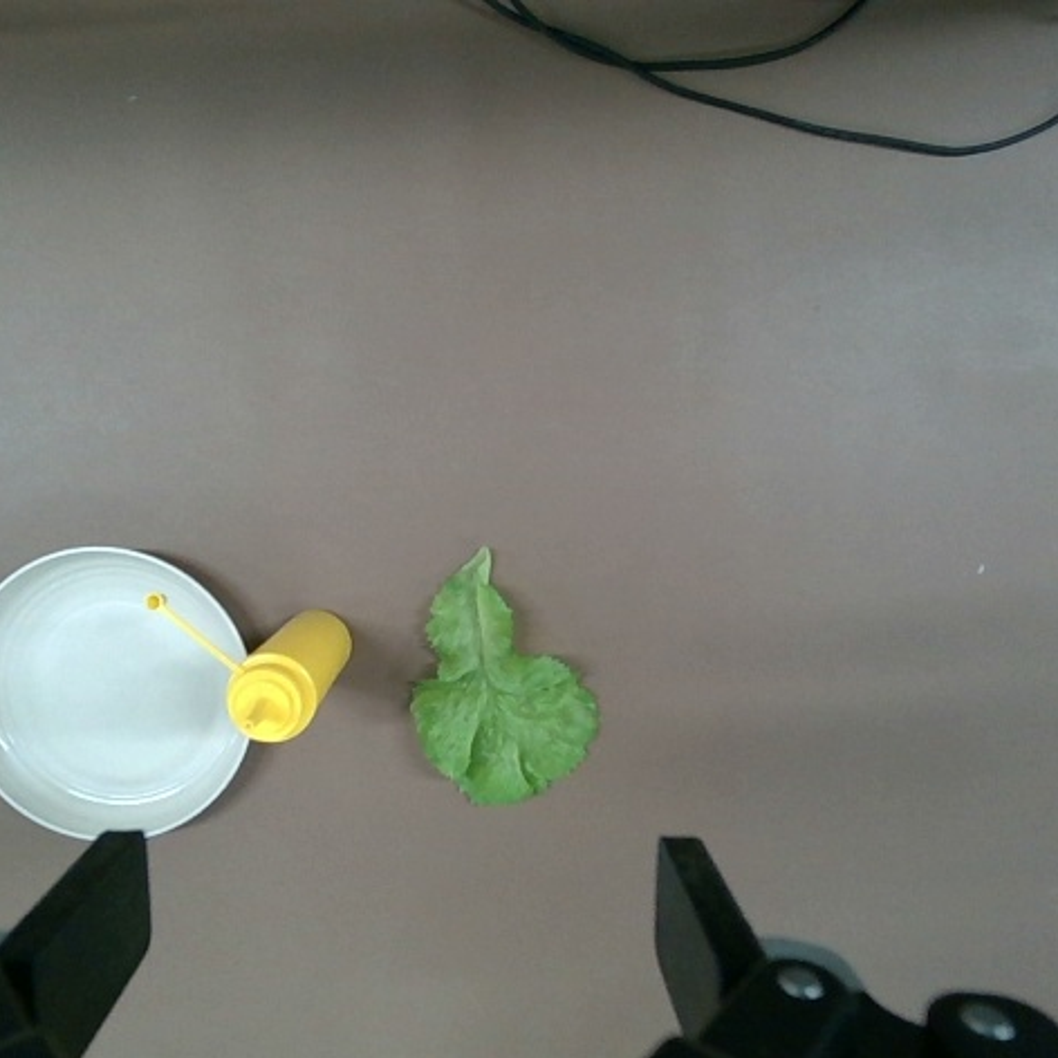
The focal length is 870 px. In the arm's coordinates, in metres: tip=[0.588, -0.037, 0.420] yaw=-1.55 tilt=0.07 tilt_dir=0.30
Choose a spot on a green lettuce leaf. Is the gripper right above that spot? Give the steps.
Green lettuce leaf: at (503, 716)
Where the gripper would land: (457, 600)
Gap right in the picture ≈ 0.029 m
Gap up in the picture ≈ -0.078 m
Picture right, in the arm's axes = (cos(yaw), sin(yaw)) = (cos(-1.55), sin(-1.55)) = (0.021, -1.000)
Picture up, in the arm's axes = (-sin(yaw), cos(yaw)) = (1.000, 0.021)
Move = gap right × picture right + gap up × picture up = 0.029 × (0.021, -1.000) + (-0.078) × (1.000, 0.021) = (-0.077, -0.031) m
Goal = tip + move = (0.588, -0.037) + (-0.077, -0.031) = (0.511, -0.068) m
Length of the move = √((-0.077)² + (-0.031)²) = 0.083 m
Lined up (within 0.02 m)? 0.083 ≥ 0.02, so no
